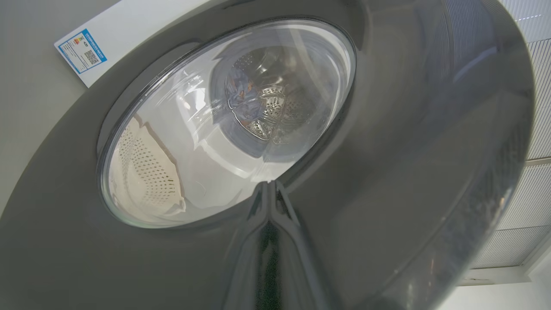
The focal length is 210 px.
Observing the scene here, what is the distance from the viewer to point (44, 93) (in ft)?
1.376

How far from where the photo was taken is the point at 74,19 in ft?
1.331

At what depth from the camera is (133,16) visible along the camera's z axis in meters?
0.380

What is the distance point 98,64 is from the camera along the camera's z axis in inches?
18.01

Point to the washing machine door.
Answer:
(387,172)

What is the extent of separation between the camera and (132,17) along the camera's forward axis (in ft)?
1.252

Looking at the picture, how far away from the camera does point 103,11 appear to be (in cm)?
38.4

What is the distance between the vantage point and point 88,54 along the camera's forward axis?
447 millimetres

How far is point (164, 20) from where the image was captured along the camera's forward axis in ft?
1.233
